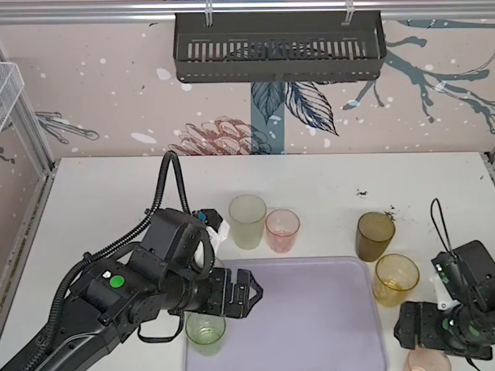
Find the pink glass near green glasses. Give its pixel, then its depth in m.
(282, 225), 1.057 m
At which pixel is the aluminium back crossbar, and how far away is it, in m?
(184, 10), 0.938 m
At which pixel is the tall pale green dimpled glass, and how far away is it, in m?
(246, 212), 0.986 m
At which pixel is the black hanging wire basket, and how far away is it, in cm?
(209, 47), 95.2 cm
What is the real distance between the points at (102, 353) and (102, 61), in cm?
76.4
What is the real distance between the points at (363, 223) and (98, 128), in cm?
69.4
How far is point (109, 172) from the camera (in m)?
1.233
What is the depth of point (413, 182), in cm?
119.6
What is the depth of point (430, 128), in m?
1.207
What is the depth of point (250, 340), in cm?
91.7
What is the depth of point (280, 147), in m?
1.252
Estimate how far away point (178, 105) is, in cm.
114.4
